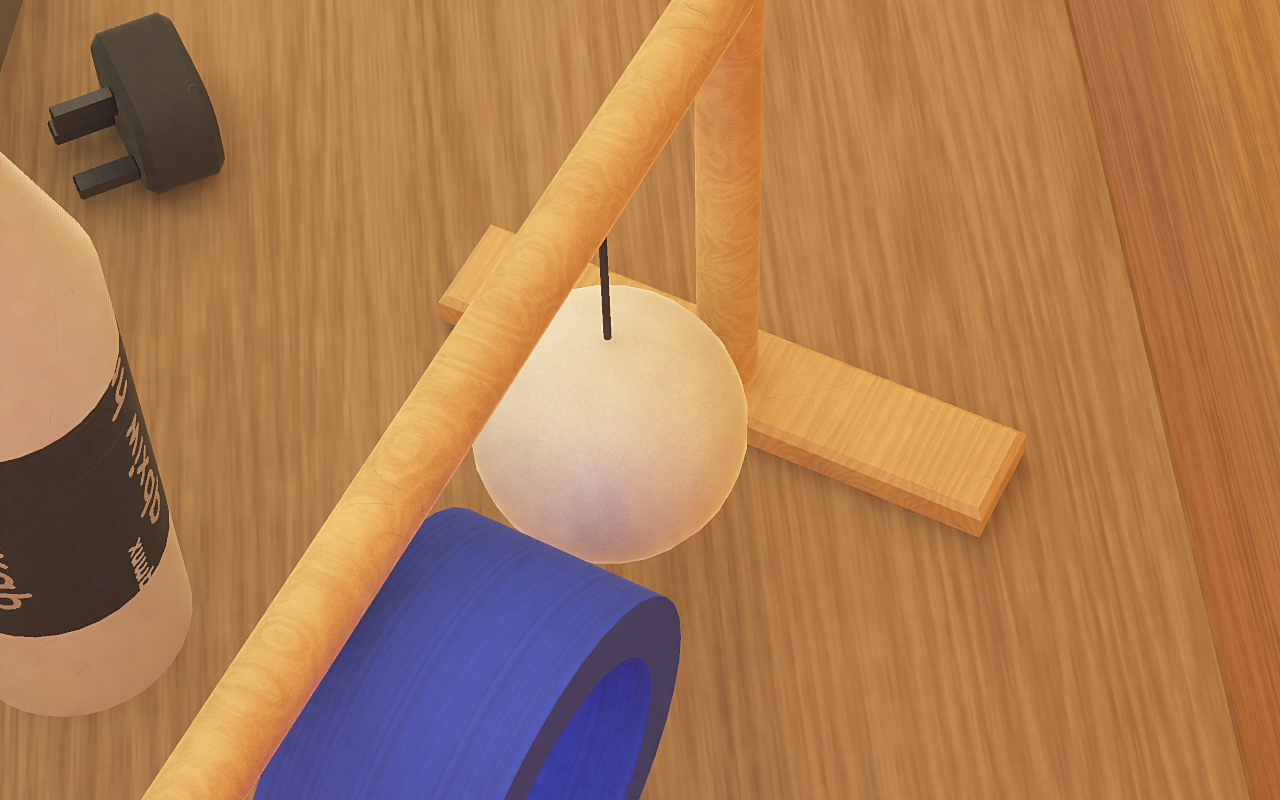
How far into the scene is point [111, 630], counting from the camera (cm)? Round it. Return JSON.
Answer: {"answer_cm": 73}
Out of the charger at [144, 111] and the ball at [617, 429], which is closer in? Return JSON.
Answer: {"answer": "ball"}
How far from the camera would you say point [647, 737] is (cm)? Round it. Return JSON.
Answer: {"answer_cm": 66}
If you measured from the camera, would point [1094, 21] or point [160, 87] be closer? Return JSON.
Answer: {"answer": "point [160, 87]"}
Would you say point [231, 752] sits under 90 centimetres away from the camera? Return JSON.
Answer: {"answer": true}
